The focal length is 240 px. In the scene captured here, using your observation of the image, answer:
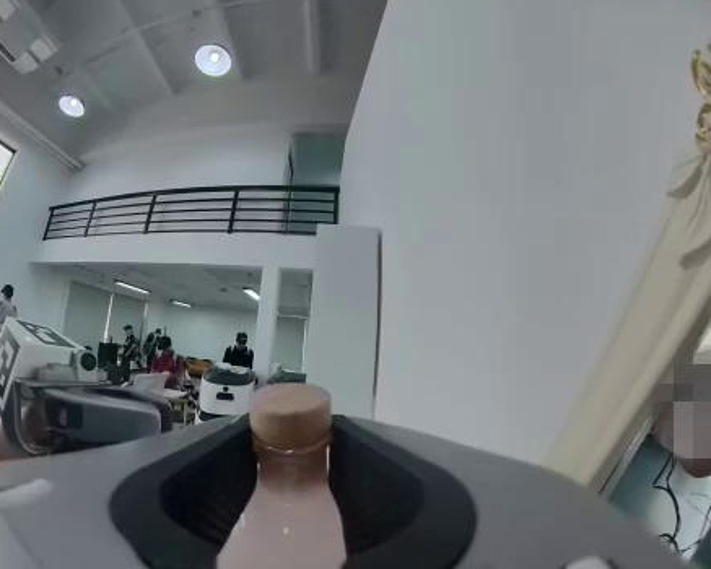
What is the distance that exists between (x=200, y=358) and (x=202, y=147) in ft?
18.089

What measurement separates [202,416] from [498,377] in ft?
7.507

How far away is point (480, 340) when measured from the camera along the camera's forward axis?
0.325 metres

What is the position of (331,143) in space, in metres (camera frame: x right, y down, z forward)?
(-0.328, -2.383, 3.875)

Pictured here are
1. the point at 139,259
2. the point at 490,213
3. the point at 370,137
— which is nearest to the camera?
the point at 490,213

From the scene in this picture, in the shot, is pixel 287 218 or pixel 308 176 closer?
pixel 287 218

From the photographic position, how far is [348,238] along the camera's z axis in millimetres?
916

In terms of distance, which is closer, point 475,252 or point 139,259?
point 475,252

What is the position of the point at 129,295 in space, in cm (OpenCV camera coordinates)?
(-655.1, 25.9, 528.8)

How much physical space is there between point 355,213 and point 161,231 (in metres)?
3.048

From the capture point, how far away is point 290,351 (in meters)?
6.237

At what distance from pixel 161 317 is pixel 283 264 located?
571.1 centimetres

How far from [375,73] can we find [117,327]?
805.4cm

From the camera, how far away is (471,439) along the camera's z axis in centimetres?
29.8

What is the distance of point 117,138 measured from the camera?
3038 mm

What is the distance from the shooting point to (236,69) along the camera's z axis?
3304mm

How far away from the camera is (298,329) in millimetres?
6353

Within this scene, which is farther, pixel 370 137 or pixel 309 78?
pixel 309 78

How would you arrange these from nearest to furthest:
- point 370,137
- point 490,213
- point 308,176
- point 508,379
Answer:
point 508,379 → point 490,213 → point 370,137 → point 308,176

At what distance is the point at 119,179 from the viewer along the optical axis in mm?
3043

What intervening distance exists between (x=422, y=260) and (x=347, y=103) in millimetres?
4205

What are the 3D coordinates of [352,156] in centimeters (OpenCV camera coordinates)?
(0.6, -106.0, 195.3)

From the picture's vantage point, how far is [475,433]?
0.292 m
